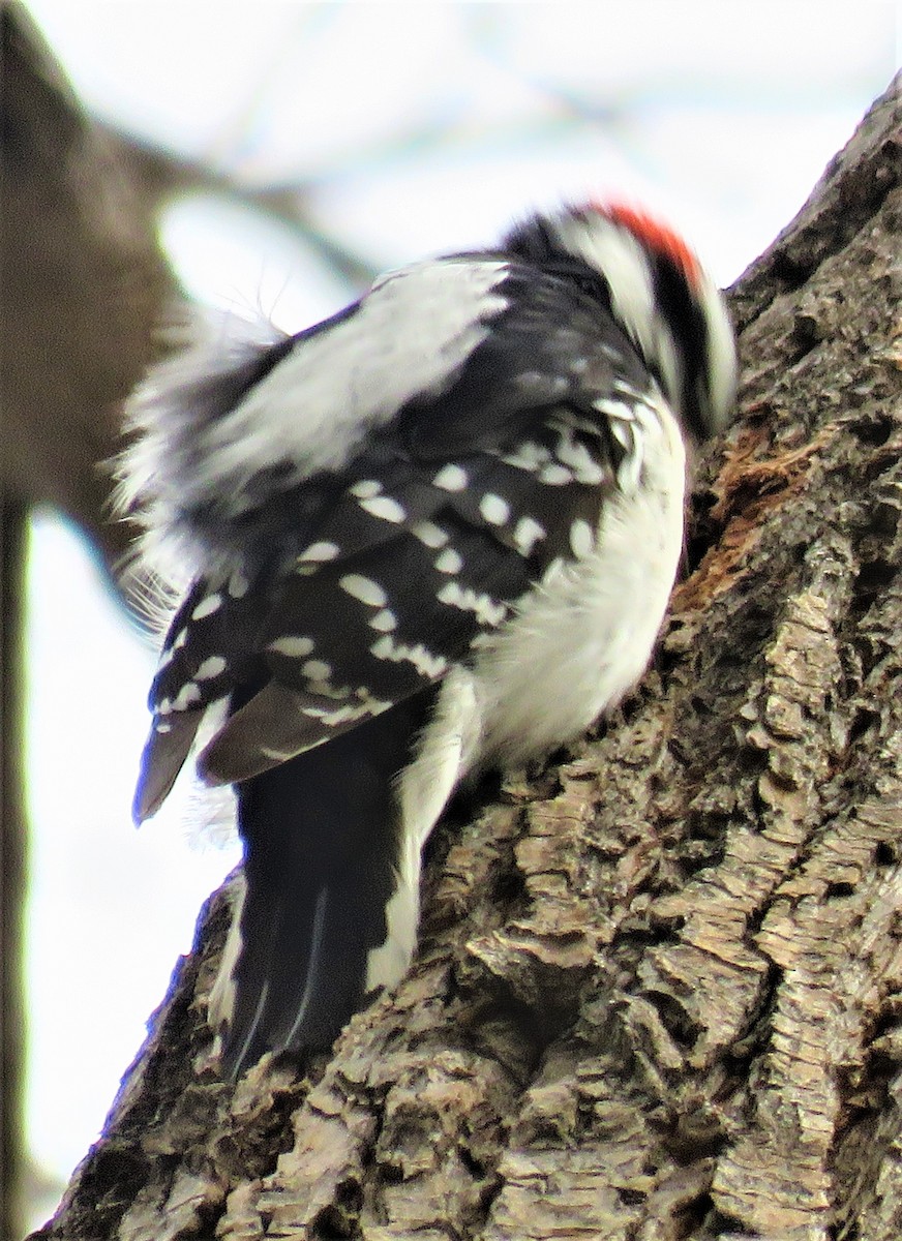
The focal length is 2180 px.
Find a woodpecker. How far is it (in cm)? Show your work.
Position in the image: (415, 570)
Endpoints: (222, 1066), (595, 204)
Size in pixels = √((595 - 222)² + (1066 - 204)²) = 939 px
Physical size ≈ 14.0 cm
Distance from the camera = focal length × physical size / size in pixels = 2180 × 14.0 / 939 = 32.5 cm
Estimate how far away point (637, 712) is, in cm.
33.0
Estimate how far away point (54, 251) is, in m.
0.319
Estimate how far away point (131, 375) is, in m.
0.346
